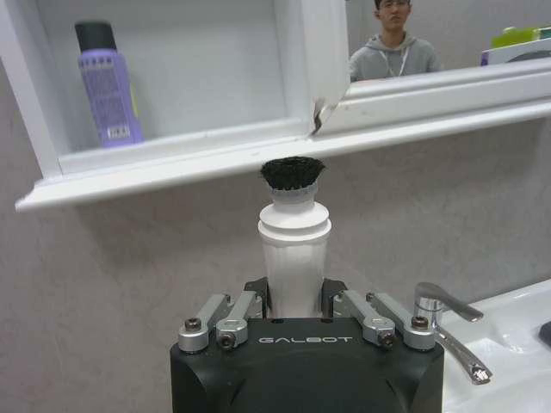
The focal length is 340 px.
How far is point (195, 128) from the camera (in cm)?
42.3
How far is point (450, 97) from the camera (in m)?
0.394
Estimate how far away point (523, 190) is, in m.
0.609
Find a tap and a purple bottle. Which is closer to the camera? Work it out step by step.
Tap: pixel (431, 298), depth ≈ 49.4 cm
Purple bottle: pixel (102, 64), depth ≈ 32.2 cm
Comparison: 32.2 < 49.4
Answer: purple bottle
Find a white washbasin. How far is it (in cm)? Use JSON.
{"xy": [504, 339], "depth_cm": 61.4}
